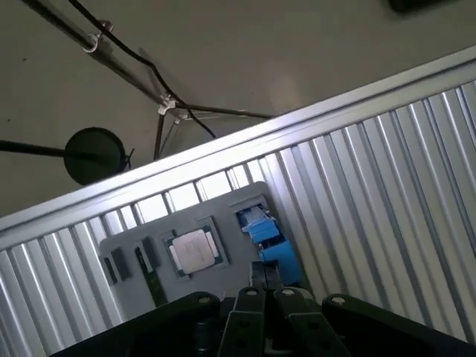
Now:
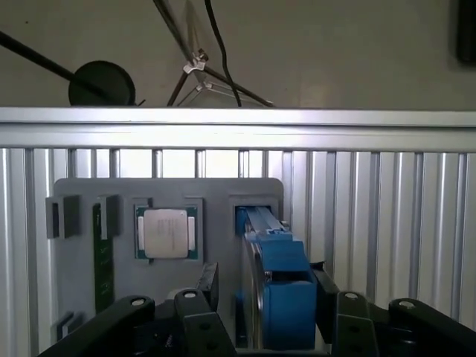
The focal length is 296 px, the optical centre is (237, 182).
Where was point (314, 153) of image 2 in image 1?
[281, 152]
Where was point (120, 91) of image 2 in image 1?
[110, 149]
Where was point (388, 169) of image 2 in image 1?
[341, 142]
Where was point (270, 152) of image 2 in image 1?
[248, 163]
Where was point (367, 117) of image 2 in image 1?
[310, 110]
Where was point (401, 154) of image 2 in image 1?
[346, 128]
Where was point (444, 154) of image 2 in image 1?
[378, 116]
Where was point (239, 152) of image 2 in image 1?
[226, 171]
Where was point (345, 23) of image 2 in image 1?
[283, 16]
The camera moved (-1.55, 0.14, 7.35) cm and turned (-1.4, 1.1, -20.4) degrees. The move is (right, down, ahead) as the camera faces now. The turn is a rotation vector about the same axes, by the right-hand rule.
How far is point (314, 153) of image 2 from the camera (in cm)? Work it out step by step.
In image 1: (281, 152)
Lens distortion: small
With the camera's turn undone = (281, 152) rotated by (1.4, -1.1, 20.4) degrees = (284, 161)
Shift in x = 284 - 314 = -30 px
Pixels from centre = 284 - 237 = 47 px
Depth = (focal length * move right - pixels from centre * move ahead) / shift = (296 * (-1.55) - 47 * 7.35) / (-30) = (-458.8 - 345.45) / (-30) = -804.25 / (-30) = 26.8 cm
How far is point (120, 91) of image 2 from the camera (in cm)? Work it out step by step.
In image 1: (110, 149)
Lens distortion: small
With the camera's turn undone = (110, 149) rotated by (1.4, -1.1, 20.4) degrees = (124, 98)
Shift in y = 98 - 91 = 7 px, too small to triangulate
Depth ~ 101.4 cm
